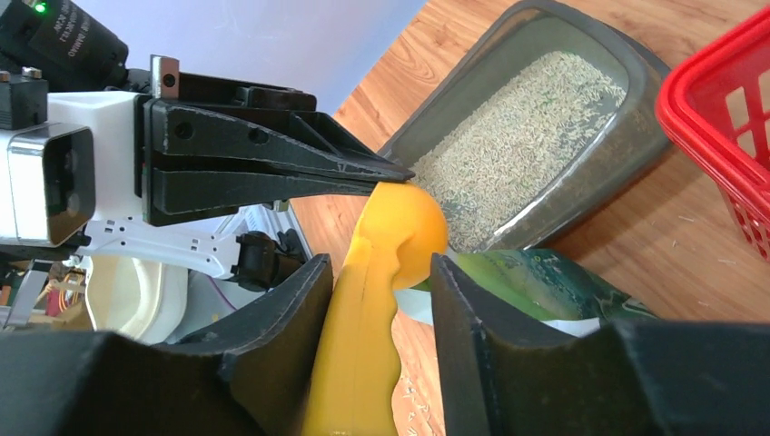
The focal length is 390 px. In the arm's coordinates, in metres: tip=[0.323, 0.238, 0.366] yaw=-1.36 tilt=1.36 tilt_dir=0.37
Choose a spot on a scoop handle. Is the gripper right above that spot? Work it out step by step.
Scoop handle: at (357, 370)
Where the gripper would land: (372, 265)
Gap right in the image ~ 0.015 m (as if seen from straight overhead; perspective puts the point's pixel left of the landing spot)
Gap up in the image ~ -0.040 m
Image right, in the arm's axes = (cos(yaw), sin(yaw)) = (cos(-1.36), sin(-1.36)) = (0.209, -0.978)
Image up, in the arm's axes = (-sin(yaw), cos(yaw)) = (0.978, 0.209)
Move = gap right * image right + gap up * image up = 0.015 * (0.209, -0.978) + (-0.040) * (0.978, 0.209) = (-0.036, -0.023) m
Target = tip + move = (0.323, 0.238) + (-0.036, -0.023) = (0.287, 0.215) m
Length of the move = sqrt((-0.036)**2 + (-0.023)**2) = 0.043 m
Lined up (within 0.02 m)? 0.043 >= 0.02, so no
